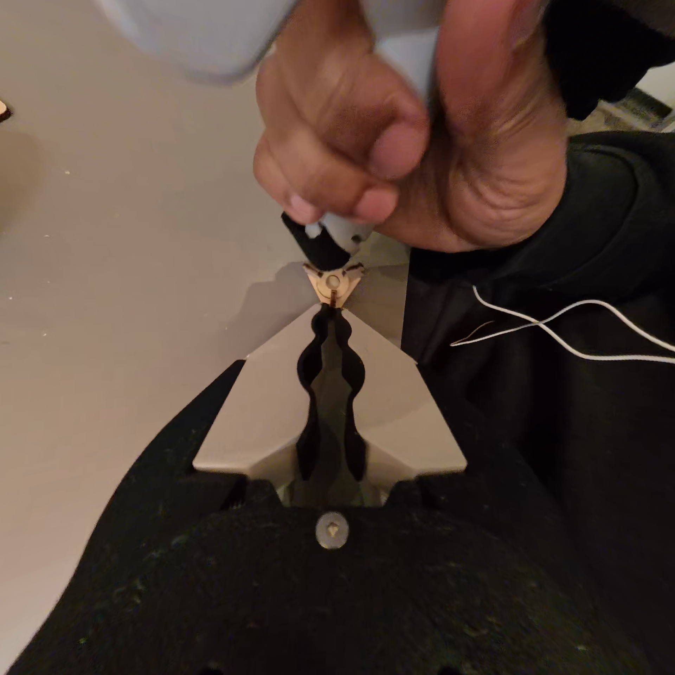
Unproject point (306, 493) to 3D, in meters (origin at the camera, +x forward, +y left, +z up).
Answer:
(0.133, 0.014, -0.073)

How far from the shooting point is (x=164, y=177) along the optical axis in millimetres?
153

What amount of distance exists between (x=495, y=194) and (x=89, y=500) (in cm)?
18.2

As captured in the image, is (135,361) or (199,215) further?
(199,215)

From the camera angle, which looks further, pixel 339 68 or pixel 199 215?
pixel 199 215

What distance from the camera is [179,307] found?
0.138 m

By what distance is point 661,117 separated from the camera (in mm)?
2080

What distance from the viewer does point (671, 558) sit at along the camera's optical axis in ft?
0.367

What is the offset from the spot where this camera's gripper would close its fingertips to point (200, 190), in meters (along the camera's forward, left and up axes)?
(0.004, 0.076, 0.067)

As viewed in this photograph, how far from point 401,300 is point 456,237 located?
0.058 metres

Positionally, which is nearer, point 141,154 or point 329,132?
point 329,132

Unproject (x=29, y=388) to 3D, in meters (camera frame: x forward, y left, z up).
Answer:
(0.113, 0.123, -0.021)

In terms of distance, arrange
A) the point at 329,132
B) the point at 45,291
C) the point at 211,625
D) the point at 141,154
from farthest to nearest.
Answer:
the point at 141,154
the point at 45,291
the point at 329,132
the point at 211,625

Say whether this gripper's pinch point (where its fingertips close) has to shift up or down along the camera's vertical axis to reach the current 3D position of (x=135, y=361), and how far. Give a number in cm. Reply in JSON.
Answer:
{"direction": "down", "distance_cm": 2.5}

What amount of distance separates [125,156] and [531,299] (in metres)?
0.267

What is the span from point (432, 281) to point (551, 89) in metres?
0.130

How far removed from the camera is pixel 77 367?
0.120m

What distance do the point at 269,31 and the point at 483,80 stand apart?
0.038 m

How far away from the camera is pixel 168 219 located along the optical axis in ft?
0.484

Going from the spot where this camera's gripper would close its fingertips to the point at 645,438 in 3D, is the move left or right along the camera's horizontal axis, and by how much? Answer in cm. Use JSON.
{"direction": "right", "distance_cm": 14.6}

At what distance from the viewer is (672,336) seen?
0.505 feet

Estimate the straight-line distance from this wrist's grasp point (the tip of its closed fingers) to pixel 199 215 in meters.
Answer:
0.091

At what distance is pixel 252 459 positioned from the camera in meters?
0.065

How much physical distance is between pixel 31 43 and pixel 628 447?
367 millimetres

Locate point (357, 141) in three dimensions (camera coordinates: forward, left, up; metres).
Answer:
(0.065, -0.005, 0.045)

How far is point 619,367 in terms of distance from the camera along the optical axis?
0.514 feet

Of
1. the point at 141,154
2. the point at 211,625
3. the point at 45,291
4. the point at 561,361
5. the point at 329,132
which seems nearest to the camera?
the point at 211,625
